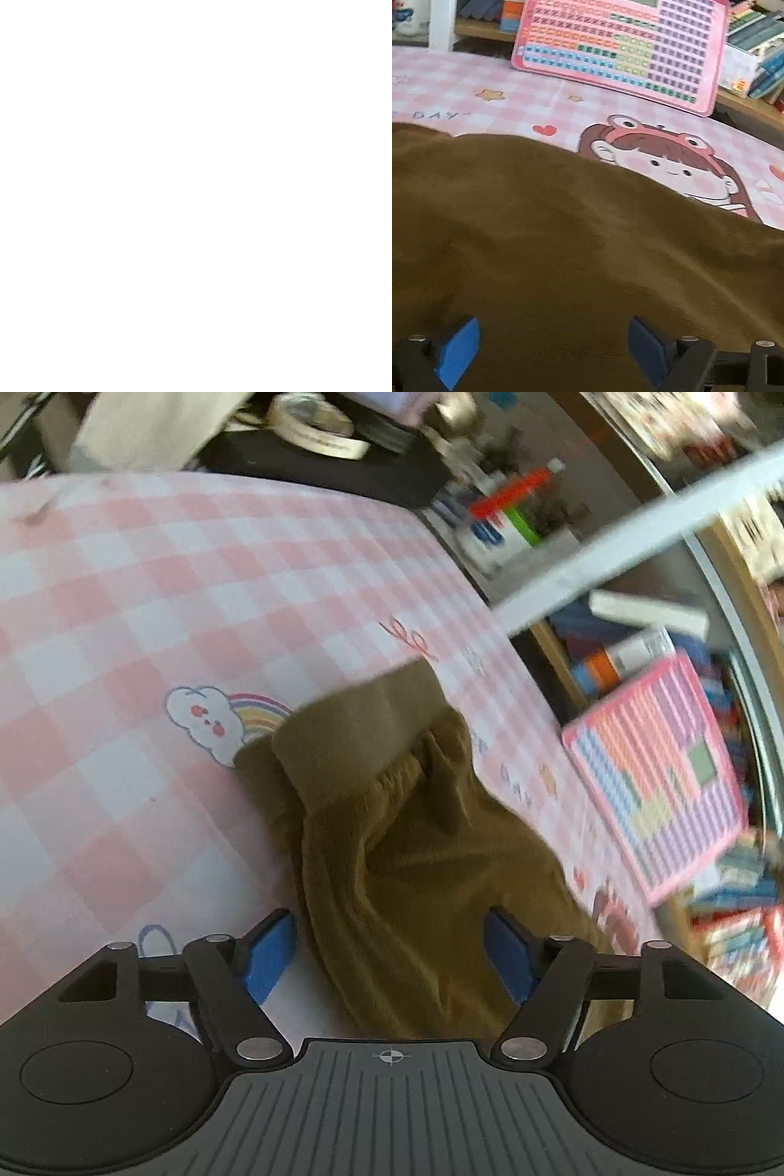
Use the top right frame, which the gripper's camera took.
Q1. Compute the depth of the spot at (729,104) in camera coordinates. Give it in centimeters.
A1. 54 centimeters.

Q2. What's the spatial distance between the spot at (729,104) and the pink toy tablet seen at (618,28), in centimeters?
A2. 22 centimeters.

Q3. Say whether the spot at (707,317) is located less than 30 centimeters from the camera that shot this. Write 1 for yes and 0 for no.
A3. 1

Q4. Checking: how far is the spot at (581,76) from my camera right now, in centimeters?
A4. 50 centimeters.

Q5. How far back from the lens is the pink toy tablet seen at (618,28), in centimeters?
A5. 49 centimeters.

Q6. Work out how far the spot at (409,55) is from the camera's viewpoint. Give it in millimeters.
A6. 483 millimeters.

